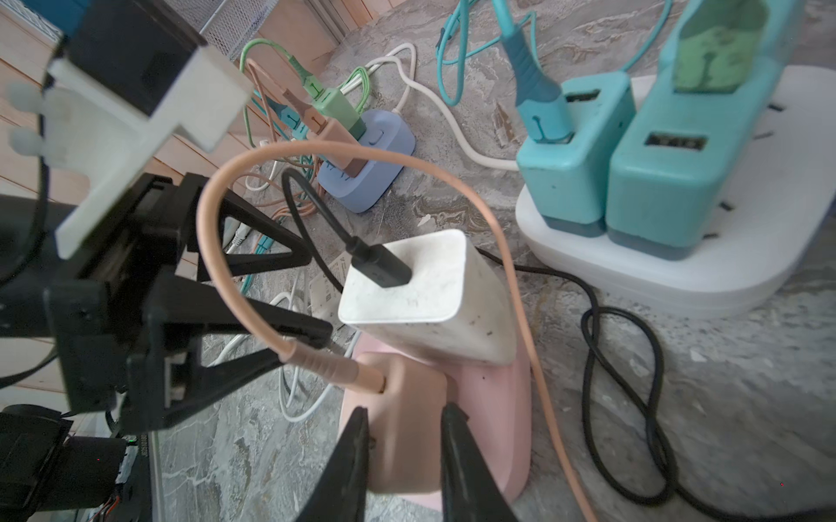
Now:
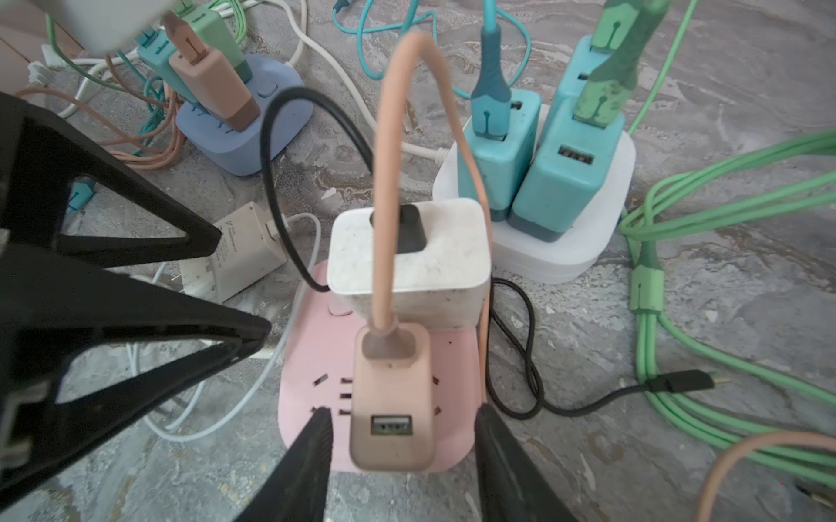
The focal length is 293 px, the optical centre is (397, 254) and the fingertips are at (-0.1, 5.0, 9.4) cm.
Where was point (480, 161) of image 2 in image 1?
[540, 172]
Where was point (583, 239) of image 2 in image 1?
[735, 255]
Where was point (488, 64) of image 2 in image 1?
[518, 68]
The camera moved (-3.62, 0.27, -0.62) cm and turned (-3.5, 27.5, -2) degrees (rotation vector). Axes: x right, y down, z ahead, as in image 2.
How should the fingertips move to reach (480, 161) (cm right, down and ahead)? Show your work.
Same point in image 1: (540, 172)
Lens distortion: small
Corrected for the turn = (540, 172) rotated by (3.5, -27.5, 2) degrees = (393, 164)
Disparity in x = 393 - 480 = -87 px
Pixels from centre = 393 - 397 = -4 px
Depth = (focal length × move right - pixels from centre × move ahead) / disparity = (293 × (-3.62) - (-4) × (-0.62)) / (-87) = (-1060.66 - 2.48) / (-87) = -1063.14 / (-87) = 12.2 cm
Right of the camera ≈ 3.5 cm
Down from the camera ≈ -3.6 cm
Offset = (right, down, depth) - fingertips = (3.5, -3.6, 12.2) - (-0.1, 5.0, 9.4) = (3.6, -8.6, 2.8) cm
Between the fingers? no
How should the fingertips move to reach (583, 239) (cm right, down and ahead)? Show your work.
Same point in image 1: (735, 255)
Lens distortion: small
Corrected for the turn = (735, 255) rotated by (3.5, -27.5, 2) degrees = (513, 245)
Disparity in x = 513 - 583 = -70 px
Pixels from centre = 513 - 397 = 116 px
Depth = (focal length × move right - pixels from centre × move ahead) / disparity = (293 × (-3.62) - 116 × (-0.62)) / (-70) = (-1060.66 - (-71.92)) / (-70) = -988.74 / (-70) = 14.1 cm
Right of the camera = (x - centre x) × depth / focal length = (583 - 397) × 14.1 / 293 = 9.0 cm
Down from the camera = (y - centre y) × depth / focal length = (239 - 254) × 14.1 / 293 = -0.7 cm
Offset = (right, down, depth) - fingertips = (9.0, -0.7, 14.1) - (-0.1, 5.0, 9.4) = (9.1, -5.7, 4.7) cm
Between the fingers? no
